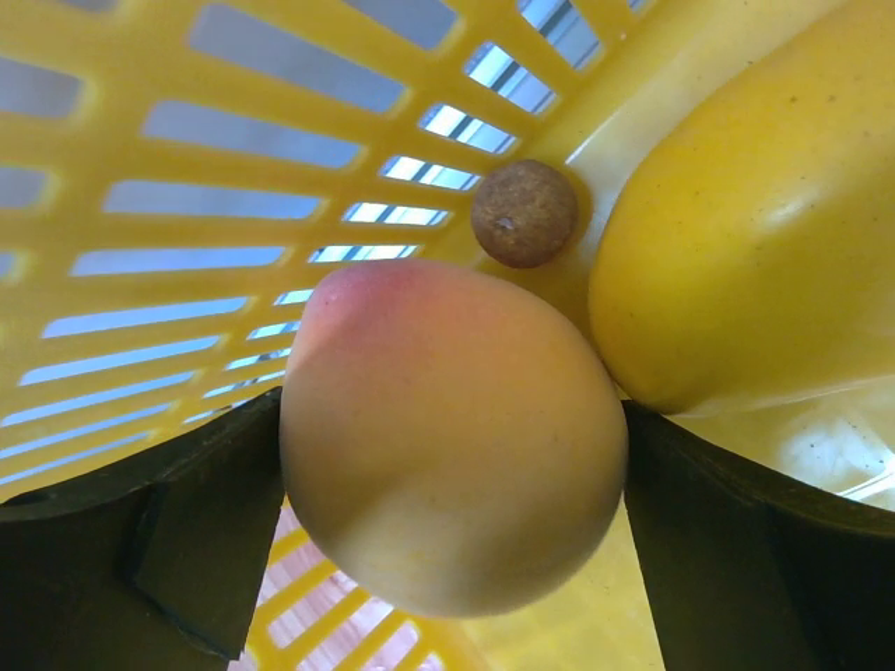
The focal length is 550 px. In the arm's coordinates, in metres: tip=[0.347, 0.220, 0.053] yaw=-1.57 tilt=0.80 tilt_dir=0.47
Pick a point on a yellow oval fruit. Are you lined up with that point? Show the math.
Yellow oval fruit: pixel (455, 434)
Spot straight below the gripper: (453, 408)
Offset right in the image: about 0.020 m
Offset up in the image: about 0.009 m (measured parallel to the ground, though from here the point appears below the landing spot)
Image right, in the arm's axes = (cos(yaw), sin(yaw)) = (cos(-1.57), sin(-1.57)) = (0.001, -1.000)
Image up, in the arm's axes = (-sin(yaw), cos(yaw)) = (1.000, 0.001)
Move = offset right * image right + offset up * image up = 0.020 * (0.001, -1.000) + 0.009 * (1.000, 0.001) = (0.009, -0.020) m
Goal = tip + move = (0.347, 0.220) + (0.009, -0.020) = (0.356, 0.200) m
Distance to move = sqrt(0.009^2 + (-0.020)^2) = 0.022 m
Lined up (within 0.02 m)? 0.022 >= 0.02, so no
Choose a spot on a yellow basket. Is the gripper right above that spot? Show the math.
Yellow basket: pixel (206, 154)
Spot straight below the gripper: (453, 408)
Offset right in the image: about -0.008 m
Offset up in the image: about 0.057 m
Image right, in the arm's axes = (cos(yaw), sin(yaw)) = (cos(-1.57), sin(-1.57)) = (0.001, -1.000)
Image up, in the arm's axes = (-sin(yaw), cos(yaw)) = (1.000, 0.001)
Move = offset right * image right + offset up * image up = -0.008 * (0.001, -1.000) + 0.057 * (1.000, 0.001) = (0.057, 0.008) m
Goal = tip + move = (0.347, 0.220) + (0.057, 0.008) = (0.404, 0.228) m
Distance to move = sqrt(0.057^2 + 0.008^2) = 0.058 m
Lined up (within 0.02 m)? 0.058 >= 0.02, so no
